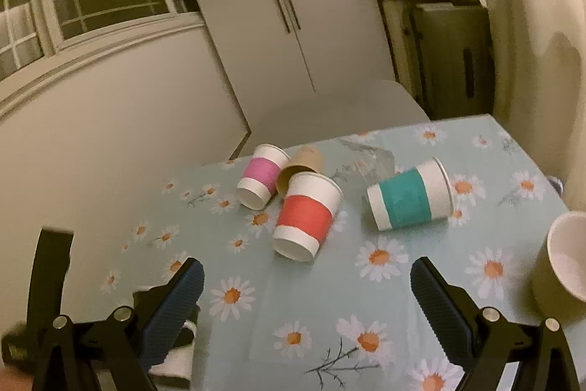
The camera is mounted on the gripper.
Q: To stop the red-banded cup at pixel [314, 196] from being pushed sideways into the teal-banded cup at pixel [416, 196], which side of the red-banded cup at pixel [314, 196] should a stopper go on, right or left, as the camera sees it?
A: right
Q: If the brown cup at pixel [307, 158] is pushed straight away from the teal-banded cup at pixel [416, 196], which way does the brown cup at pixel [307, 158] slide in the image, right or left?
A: left
